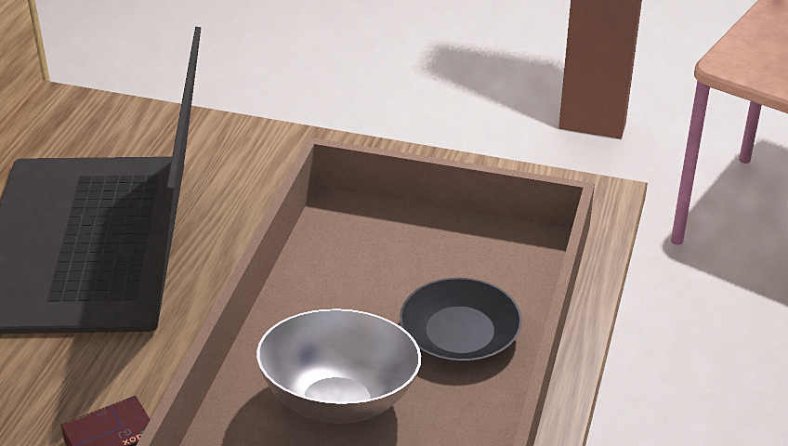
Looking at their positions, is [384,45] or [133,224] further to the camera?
[384,45]

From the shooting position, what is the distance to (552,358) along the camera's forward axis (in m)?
1.61

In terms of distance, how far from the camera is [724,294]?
2965mm

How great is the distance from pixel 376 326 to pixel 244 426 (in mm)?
196

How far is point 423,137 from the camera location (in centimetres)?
342.4

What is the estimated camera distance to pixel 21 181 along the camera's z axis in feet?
6.29

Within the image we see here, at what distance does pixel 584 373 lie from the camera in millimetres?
1642

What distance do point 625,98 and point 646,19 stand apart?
625 millimetres

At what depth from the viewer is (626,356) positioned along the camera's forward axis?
9.234ft

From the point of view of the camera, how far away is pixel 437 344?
1.67m

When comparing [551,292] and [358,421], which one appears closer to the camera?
[358,421]

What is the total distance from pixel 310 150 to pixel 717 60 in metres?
1.27

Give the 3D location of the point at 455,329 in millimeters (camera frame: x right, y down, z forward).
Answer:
(77, 132, 1691)

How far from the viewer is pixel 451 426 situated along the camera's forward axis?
1.57 metres

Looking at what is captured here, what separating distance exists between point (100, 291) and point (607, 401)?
1.29m

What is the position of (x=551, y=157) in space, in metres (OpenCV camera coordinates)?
(0.387, -0.161, 3.357)

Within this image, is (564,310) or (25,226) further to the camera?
(25,226)
